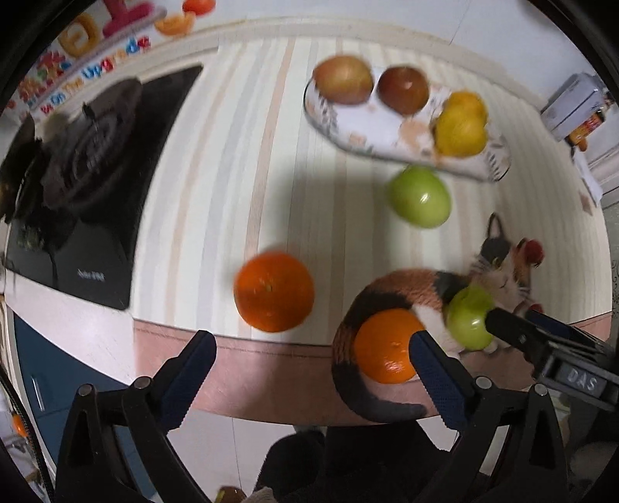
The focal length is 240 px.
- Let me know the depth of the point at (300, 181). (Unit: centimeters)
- 23.3 centimeters
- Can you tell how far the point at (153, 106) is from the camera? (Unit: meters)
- 0.255 meters
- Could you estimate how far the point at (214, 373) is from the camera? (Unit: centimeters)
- 20.4 centimeters
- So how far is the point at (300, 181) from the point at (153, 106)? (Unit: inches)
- 11.7 inches
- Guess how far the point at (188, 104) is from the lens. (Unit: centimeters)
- 25.5 centimeters
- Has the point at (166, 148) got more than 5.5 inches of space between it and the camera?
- yes
